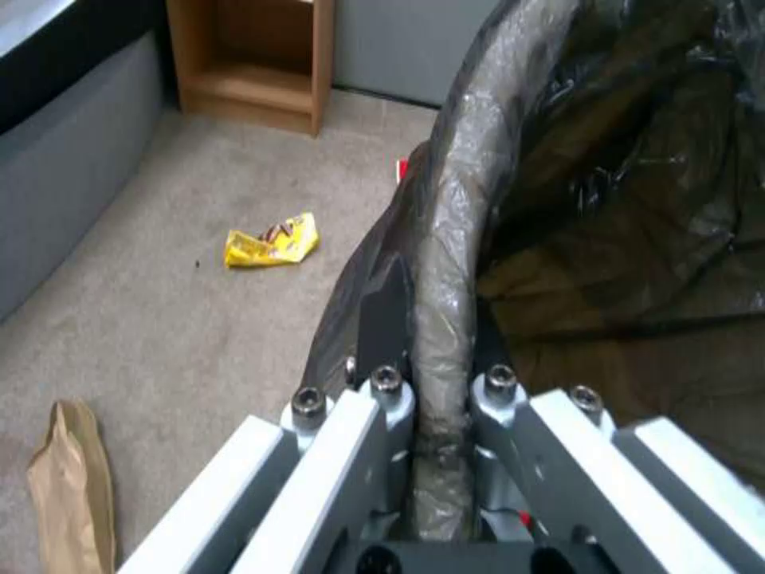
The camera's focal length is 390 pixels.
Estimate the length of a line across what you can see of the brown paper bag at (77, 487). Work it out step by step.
True size ≈ 10.0 cm
Edges: (32, 493), (111, 483)
Size in the image = √((111 - 32)² + (493 - 483)²) = 80 px
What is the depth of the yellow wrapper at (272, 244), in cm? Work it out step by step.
True size ≈ 18.1 cm
Edges: (225, 256), (317, 234)
Size in the image = √((317 - 225)² + (256 - 234)²) = 95 px
Distance = focal length · true size / size in the image = 390 · 18.1 / 95 = 74.3 cm
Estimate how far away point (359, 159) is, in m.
1.06
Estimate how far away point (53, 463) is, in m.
0.46
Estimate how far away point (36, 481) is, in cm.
47.4
